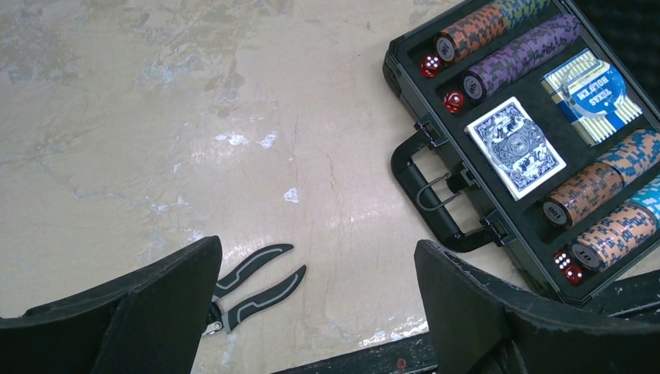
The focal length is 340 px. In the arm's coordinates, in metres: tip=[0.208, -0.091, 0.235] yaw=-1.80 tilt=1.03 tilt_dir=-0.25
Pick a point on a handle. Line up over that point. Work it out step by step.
Handle: at (255, 304)
Where the gripper would land: (318, 250)
Gap right in the picture ≈ -0.066 m
Gap up in the picture ≈ -0.056 m
Picture right, in the arm's axes = (cos(yaw), sin(yaw)) = (cos(-1.80), sin(-1.80)) = (-0.227, -0.974)
Picture up, in the arm's axes = (-sin(yaw), cos(yaw)) = (0.974, -0.227)
Move = gap right × picture right + gap up × picture up = -0.066 × (-0.227, -0.974) + (-0.056) × (0.974, -0.227) = (-0.040, 0.077) m
Goal = tip + move = (0.208, -0.091) + (-0.040, 0.077) = (0.168, -0.014) m
Length of the move = √((-0.040)² + 0.077²) = 0.087 m
Lined up already (within 0.02 m)? 0.087 ≥ 0.02, so no
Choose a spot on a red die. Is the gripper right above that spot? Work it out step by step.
Red die: at (454, 99)
Where the gripper would land: (318, 250)
Gap right in the picture ≈ 0.143 m
Gap up in the picture ≈ 0.161 m
Picture right, in the arm's axes = (cos(yaw), sin(yaw)) = (cos(-1.80), sin(-1.80)) = (-0.227, -0.974)
Picture up, in the arm's axes = (-sin(yaw), cos(yaw)) = (0.974, -0.227)
Move = gap right × picture right + gap up × picture up = 0.143 × (-0.227, -0.974) + 0.161 × (0.974, -0.227) = (0.124, -0.176) m
Goal = tip + move = (0.208, -0.091) + (0.124, -0.176) = (0.332, -0.267) m
Length of the move = √(0.124² + (-0.176)²) = 0.215 m
Lined up (within 0.02 m)? 0.215 ≥ 0.02, so no
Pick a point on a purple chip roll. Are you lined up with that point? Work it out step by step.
Purple chip roll: at (542, 43)
Where the gripper would land: (318, 250)
Gap right in the picture ≈ 0.232 m
Gap up in the picture ≈ 0.216 m
Picture right, in the arm's axes = (cos(yaw), sin(yaw)) = (cos(-1.80), sin(-1.80)) = (-0.227, -0.974)
Picture up, in the arm's axes = (-sin(yaw), cos(yaw)) = (0.974, -0.227)
Move = gap right × picture right + gap up × picture up = 0.232 × (-0.227, -0.974) + 0.216 × (0.974, -0.227) = (0.158, -0.275) m
Goal = tip + move = (0.208, -0.091) + (0.158, -0.275) = (0.366, -0.366) m
Length of the move = √(0.158² + (-0.275)²) = 0.317 m
Lined up (within 0.02 m)? 0.317 ≥ 0.02, so no
